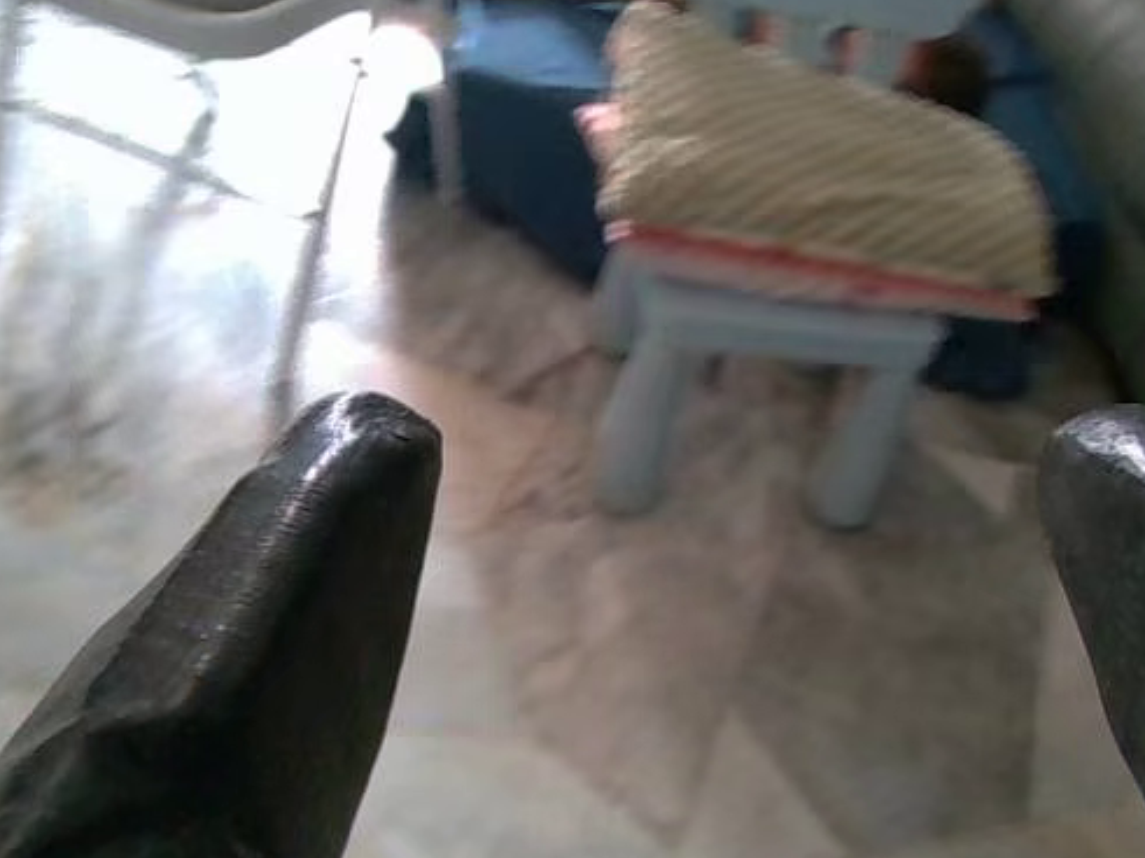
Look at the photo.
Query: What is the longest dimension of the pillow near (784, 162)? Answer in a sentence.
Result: The physical length of the pillow near (784, 162) comes to roughly 39.8 cm.
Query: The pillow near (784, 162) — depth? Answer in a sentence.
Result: From where the picture was taken, the pillow near (784, 162) is about 82.6 cm away.
